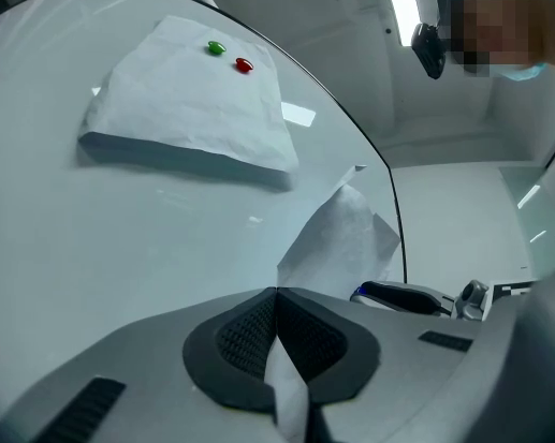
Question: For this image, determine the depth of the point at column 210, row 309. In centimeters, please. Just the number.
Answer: 8

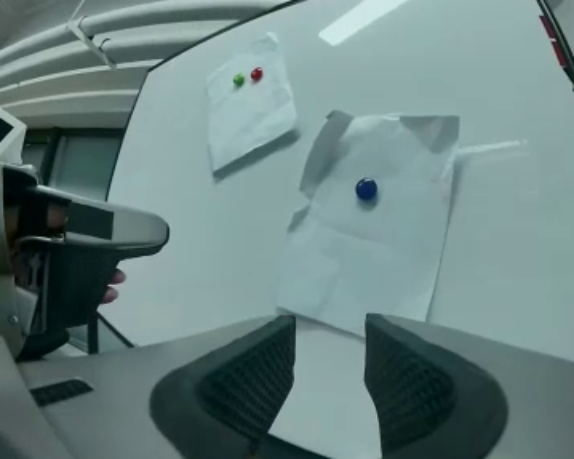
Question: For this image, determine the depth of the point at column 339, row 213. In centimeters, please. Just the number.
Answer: 33

